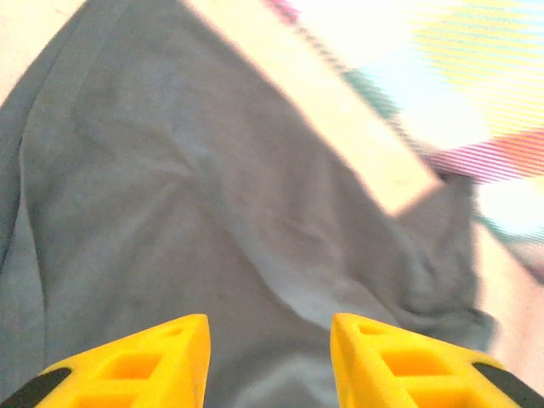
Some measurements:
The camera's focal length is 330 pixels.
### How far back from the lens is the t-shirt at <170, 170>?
Approx. 28.2 cm

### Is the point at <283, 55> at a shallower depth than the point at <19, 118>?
Nope

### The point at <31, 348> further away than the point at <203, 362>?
Yep

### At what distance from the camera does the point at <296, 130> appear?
Approx. 35.2 cm

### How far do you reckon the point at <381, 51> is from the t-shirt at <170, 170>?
Approx. 26.1 cm

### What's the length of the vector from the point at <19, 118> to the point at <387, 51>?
Approx. 34.5 cm

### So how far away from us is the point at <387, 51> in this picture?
Approx. 35.8 cm

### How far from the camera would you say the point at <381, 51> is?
Approx. 36.1 cm

